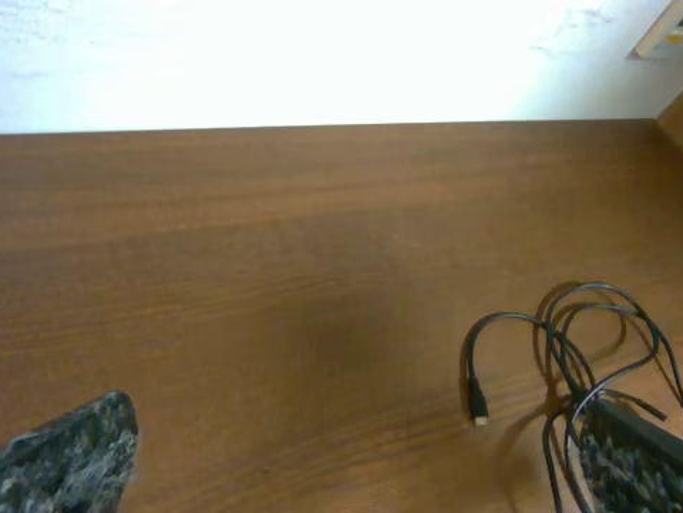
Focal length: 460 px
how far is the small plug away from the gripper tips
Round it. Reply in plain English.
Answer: 15 inches from the fingertips.
